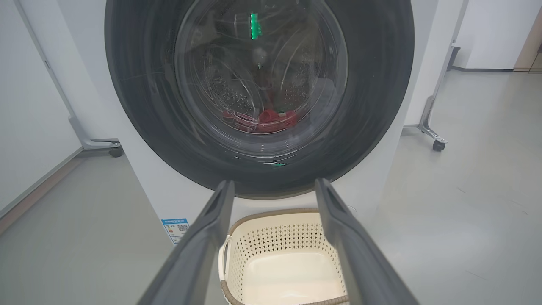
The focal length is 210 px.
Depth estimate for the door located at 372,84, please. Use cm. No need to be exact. 34 cm
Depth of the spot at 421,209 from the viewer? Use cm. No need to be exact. 69 cm
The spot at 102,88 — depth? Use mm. 336 mm
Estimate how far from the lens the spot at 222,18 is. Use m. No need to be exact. 0.33 m
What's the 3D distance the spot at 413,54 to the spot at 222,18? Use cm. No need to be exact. 30 cm
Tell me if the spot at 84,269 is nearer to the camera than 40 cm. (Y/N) N
